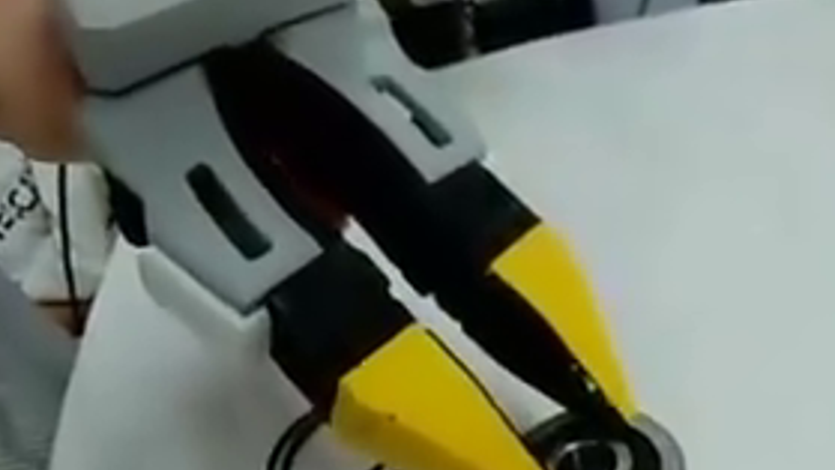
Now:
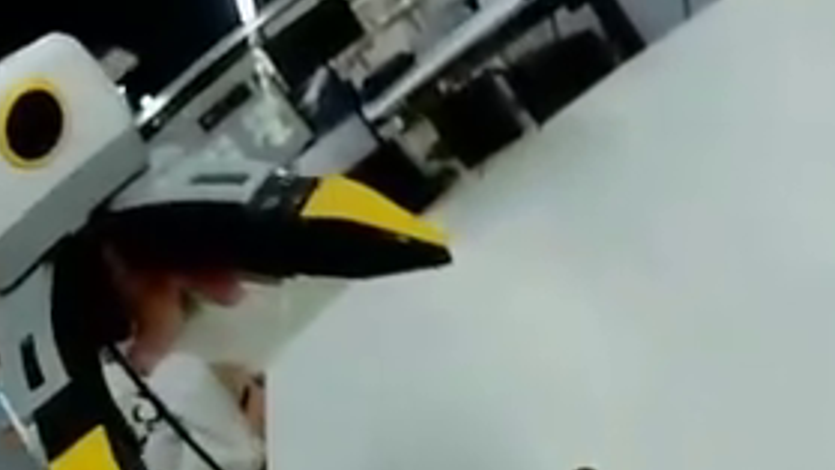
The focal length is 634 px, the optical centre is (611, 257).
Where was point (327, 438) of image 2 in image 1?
hidden
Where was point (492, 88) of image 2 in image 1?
[457, 12]
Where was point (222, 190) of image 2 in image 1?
moved
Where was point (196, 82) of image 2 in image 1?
out of view
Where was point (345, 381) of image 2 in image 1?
hidden
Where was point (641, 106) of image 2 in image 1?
[557, 74]
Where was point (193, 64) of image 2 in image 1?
out of view
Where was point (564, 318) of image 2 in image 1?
hidden
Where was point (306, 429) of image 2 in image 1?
hidden
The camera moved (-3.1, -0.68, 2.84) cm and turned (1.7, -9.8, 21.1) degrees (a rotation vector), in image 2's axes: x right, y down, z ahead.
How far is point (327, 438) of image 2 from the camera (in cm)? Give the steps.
Same point in image 1: hidden, so can't triangulate
Estimated depth ≈ 30.9 cm
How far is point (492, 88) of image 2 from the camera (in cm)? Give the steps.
Same point in image 1: (457, 12)
Lens distortion: too large to triangulate
Estimated depth ≈ 299.4 cm
